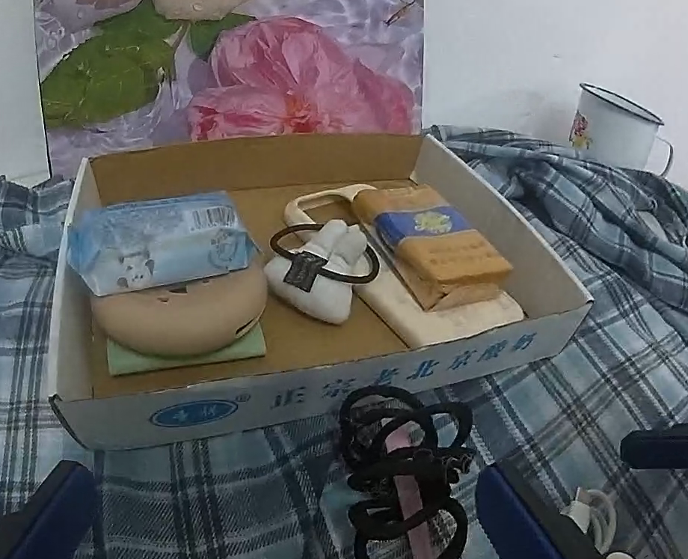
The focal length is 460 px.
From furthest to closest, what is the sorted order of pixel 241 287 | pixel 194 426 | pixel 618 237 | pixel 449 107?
pixel 449 107 → pixel 618 237 → pixel 241 287 → pixel 194 426

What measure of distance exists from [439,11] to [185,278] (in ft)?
1.244

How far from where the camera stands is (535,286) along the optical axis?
246 mm

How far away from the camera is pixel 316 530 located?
5.71 inches

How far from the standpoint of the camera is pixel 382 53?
0.339m

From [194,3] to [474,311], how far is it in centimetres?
28.0

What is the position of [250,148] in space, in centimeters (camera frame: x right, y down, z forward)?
(-6.0, -8.7, 29.0)

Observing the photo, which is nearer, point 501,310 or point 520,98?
point 501,310

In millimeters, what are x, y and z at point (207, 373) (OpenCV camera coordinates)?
(-58, 40, 187)

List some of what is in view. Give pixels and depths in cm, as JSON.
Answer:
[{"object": "white enamel mug", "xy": [618, 129], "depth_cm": 40.7}, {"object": "blue-and-gold packet", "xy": [437, 248], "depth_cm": 23.1}, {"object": "round beige case", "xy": [173, 317], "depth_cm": 17.7}, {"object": "small white pouch", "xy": [327, 301], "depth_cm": 21.5}, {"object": "shallow cardboard box", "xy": [286, 411], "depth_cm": 17.0}, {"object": "blue wet-wipe pack", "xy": [159, 248], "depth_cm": 17.9}]

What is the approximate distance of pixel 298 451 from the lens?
0.169m

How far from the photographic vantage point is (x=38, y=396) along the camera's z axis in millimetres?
171

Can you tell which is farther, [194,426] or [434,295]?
[434,295]

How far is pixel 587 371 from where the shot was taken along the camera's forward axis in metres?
0.227

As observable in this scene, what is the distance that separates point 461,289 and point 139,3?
0.948ft

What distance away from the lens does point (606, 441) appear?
0.628 feet

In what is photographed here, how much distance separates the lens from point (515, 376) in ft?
0.716

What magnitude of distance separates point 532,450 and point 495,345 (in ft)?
0.167
